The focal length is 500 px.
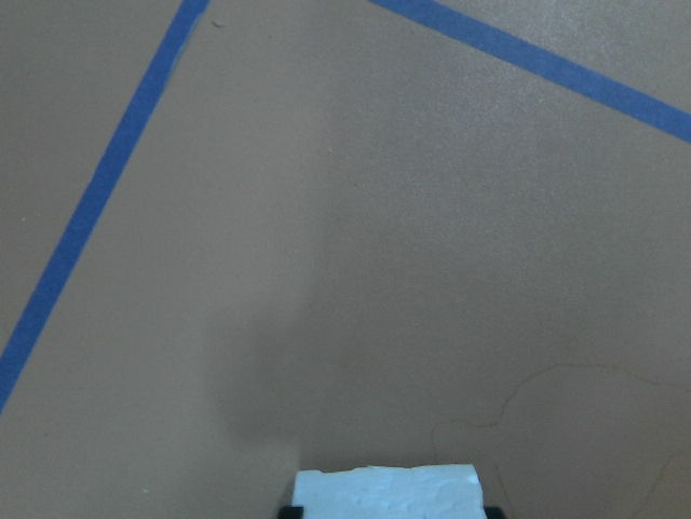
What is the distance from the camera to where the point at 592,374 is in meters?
0.184

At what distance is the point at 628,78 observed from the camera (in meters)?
0.189

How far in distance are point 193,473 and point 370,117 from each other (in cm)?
15.0

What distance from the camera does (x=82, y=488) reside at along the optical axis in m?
0.188

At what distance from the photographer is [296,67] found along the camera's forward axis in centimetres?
19.3

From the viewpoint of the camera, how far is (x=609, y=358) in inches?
7.26

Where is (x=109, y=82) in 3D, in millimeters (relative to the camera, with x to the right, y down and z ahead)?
(-92, -68, 195)

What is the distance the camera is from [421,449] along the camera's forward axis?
0.606ft

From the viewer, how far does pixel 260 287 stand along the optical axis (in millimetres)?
189

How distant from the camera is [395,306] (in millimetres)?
188

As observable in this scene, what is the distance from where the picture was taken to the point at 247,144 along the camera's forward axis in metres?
0.192

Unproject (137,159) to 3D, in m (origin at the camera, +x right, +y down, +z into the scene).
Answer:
(-0.081, -0.038, 0.193)

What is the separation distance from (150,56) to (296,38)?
0.189ft

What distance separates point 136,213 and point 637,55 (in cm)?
20.1

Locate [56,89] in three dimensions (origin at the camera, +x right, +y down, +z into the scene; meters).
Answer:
(-0.114, -0.066, 0.195)

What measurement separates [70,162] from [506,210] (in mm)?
169

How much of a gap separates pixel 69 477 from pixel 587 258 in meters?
0.212

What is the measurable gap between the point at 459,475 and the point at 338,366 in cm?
5.6
